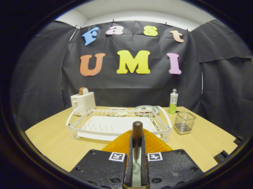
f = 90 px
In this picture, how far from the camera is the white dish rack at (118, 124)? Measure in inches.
17 in
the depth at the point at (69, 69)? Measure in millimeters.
817 mm
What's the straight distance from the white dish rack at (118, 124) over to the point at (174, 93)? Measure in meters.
0.45 m
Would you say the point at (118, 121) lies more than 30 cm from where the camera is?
yes
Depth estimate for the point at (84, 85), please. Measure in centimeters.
85 cm
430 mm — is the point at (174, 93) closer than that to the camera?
no
